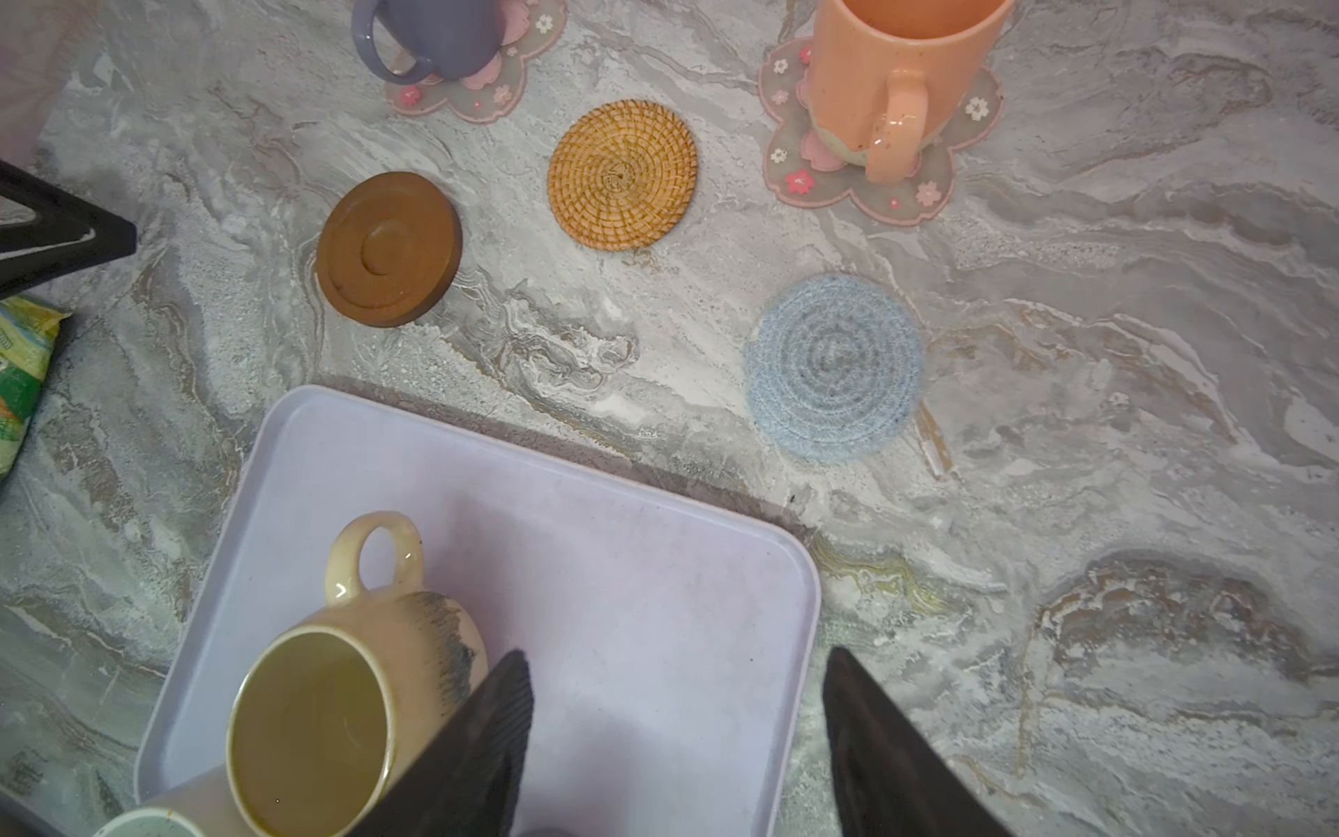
the grey-blue coaster located at column 834, row 358, width
Give it in cm. Just the number.
10.1
Which of the beige mug located at column 411, row 660 and the tray is the camera farther from?
tray
Distance of the pink flower coaster located at column 806, row 172 from the lens? Give it in cm. Just the number.
31.2
